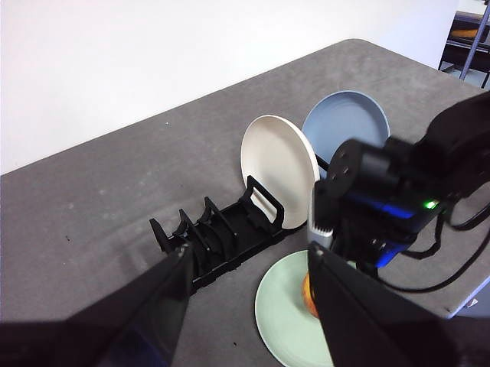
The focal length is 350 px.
Q: Whether the green plate at (279, 316) is to the gripper's right.
1) No
2) Yes
A: 2
Q: how far in front of the tool tip is the green plate at (279, 316), along the approach
1) 157 mm
2) 316 mm
3) 638 mm
A: 2
